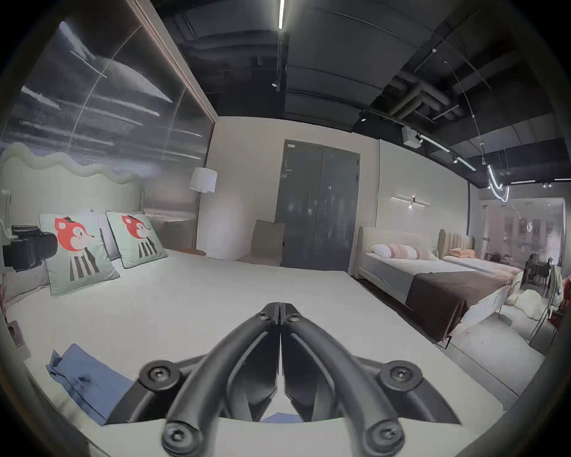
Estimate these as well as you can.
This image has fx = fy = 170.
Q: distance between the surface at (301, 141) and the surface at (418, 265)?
Estimated: 2.79 meters.
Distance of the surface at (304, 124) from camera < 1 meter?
No
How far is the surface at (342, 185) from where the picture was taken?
Somewhere near 2.98 meters.
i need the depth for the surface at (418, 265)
Its depth is about 1.89 meters.
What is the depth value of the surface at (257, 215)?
It's roughly 2.89 meters from the lens.
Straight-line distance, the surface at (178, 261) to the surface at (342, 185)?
About 2.81 meters apart.
